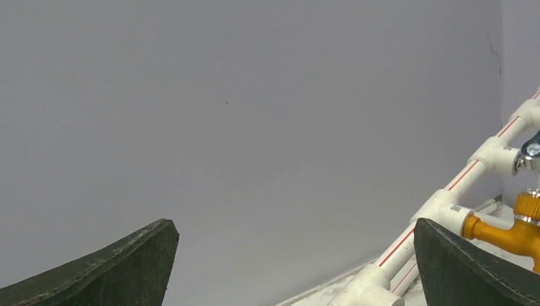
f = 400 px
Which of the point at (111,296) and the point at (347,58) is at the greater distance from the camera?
the point at (347,58)
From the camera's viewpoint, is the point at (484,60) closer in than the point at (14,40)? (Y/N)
N
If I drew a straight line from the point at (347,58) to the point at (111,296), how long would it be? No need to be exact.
approximately 71 cm
